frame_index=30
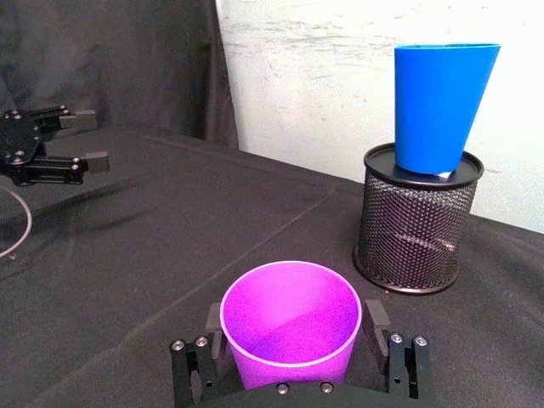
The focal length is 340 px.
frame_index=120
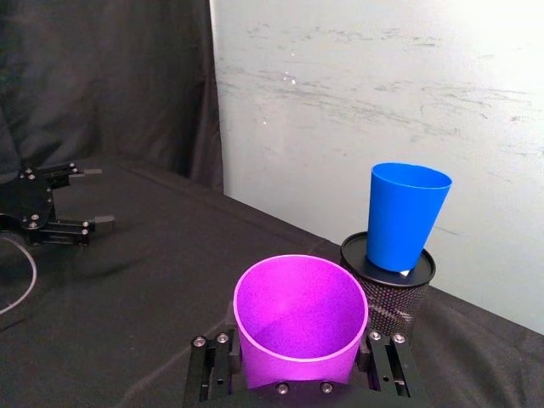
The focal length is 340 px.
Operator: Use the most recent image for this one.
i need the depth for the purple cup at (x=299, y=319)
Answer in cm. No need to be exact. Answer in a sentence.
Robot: As far as I can tell, the purple cup at (x=299, y=319) is 17 centimeters from the camera.
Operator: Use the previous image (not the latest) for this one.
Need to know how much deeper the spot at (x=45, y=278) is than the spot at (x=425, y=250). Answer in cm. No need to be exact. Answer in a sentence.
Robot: Along the optical axis, the spot at (x=45, y=278) is offset behind the spot at (x=425, y=250) by 6 centimeters.
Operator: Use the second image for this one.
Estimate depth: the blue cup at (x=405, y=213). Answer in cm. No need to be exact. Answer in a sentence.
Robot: The camera is separated from the blue cup at (x=405, y=213) by 26 centimeters.
